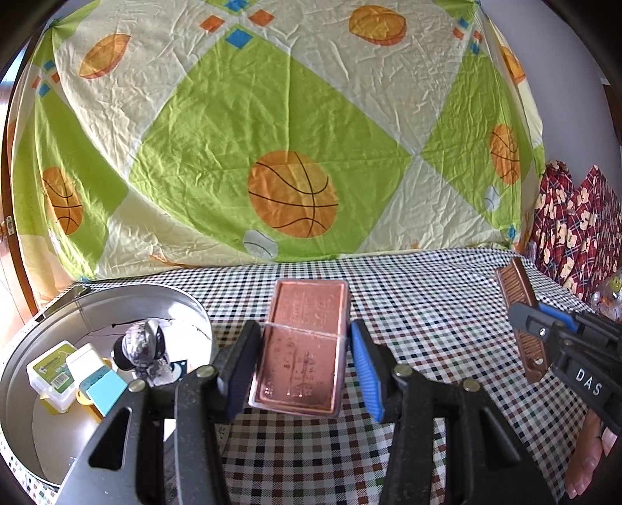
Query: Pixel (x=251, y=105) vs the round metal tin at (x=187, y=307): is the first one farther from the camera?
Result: Yes
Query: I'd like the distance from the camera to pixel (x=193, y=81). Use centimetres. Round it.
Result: 28 centimetres.
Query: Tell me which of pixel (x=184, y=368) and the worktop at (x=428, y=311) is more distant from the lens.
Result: The worktop at (x=428, y=311) is further away.
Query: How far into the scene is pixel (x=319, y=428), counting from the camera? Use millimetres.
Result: Looks like 154 millimetres.
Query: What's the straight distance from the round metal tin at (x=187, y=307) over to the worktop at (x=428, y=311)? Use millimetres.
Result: Around 303 millimetres.
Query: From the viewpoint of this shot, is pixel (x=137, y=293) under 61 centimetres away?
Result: Yes
